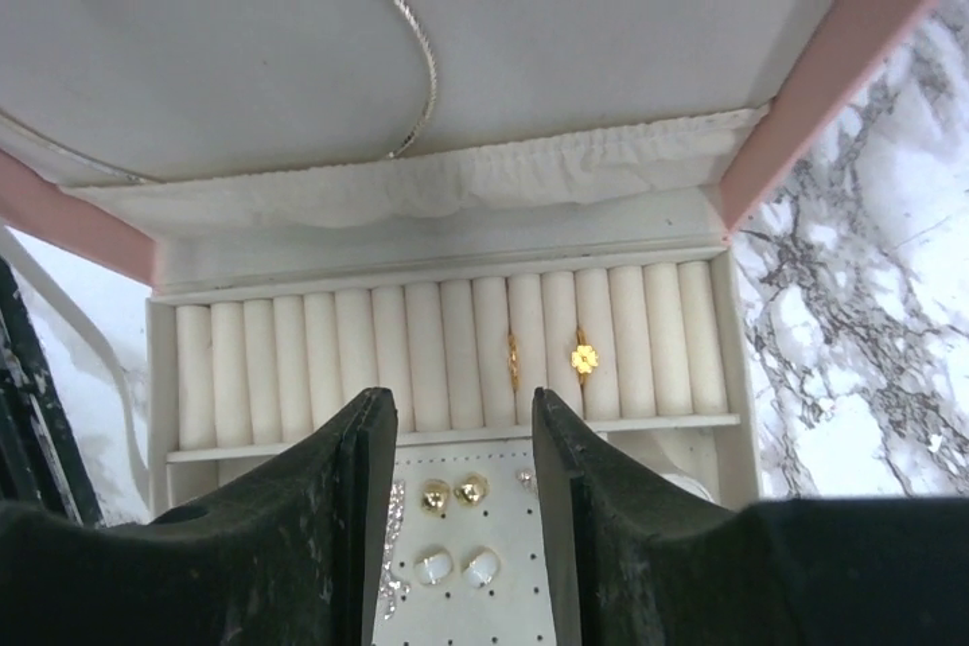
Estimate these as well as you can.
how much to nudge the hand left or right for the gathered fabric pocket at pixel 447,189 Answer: Estimate: 0.6 cm to the left.
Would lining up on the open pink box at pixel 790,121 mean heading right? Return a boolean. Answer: true
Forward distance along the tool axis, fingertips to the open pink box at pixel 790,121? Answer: 6.3 cm from the fingertips.
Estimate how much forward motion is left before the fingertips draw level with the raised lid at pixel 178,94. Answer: Something like 5.8 cm.
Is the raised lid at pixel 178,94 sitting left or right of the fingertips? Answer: Left for the raised lid at pixel 178,94.
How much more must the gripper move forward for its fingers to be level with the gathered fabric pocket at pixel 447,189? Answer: 7.0 cm forward.
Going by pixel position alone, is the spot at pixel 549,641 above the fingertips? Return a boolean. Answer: False.
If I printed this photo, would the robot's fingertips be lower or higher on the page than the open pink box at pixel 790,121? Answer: The robot's fingertips are lower in the photo.
